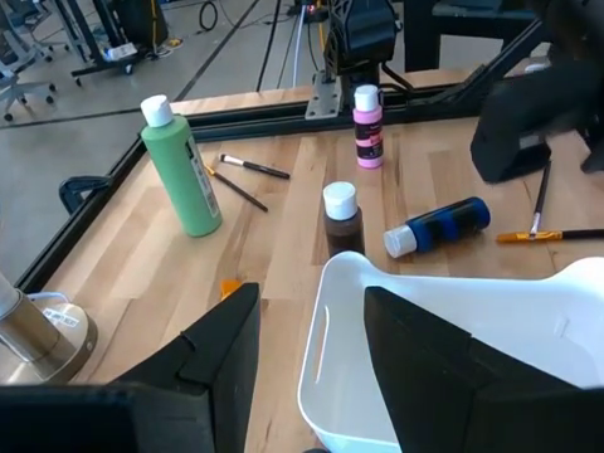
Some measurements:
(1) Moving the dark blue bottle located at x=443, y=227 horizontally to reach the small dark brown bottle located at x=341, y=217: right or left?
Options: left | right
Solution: left
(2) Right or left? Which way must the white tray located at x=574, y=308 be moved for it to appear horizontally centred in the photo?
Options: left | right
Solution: left
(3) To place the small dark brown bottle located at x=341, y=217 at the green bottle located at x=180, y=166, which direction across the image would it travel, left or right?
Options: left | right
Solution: left
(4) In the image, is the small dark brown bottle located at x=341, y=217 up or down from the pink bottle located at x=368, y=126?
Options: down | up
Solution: down
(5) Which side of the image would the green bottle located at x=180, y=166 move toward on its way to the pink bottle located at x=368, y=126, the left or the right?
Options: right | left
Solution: right
